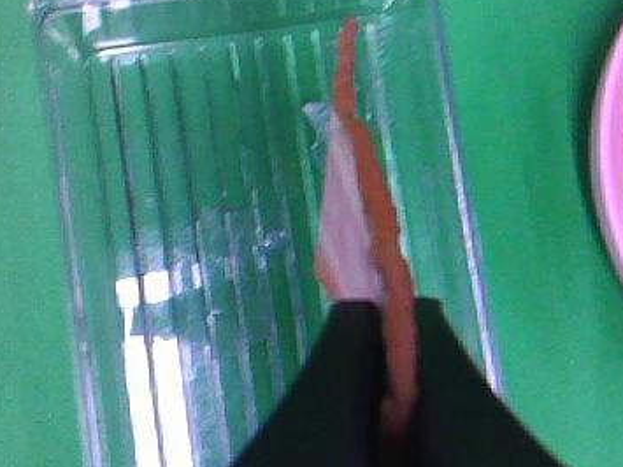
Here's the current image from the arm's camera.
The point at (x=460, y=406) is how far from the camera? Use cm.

9.0

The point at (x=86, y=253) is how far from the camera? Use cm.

32.6

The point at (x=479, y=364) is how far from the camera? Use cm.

30.4

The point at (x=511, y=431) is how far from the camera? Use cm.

8.5

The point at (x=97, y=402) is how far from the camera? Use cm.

32.0

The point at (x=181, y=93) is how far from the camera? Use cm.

32.8

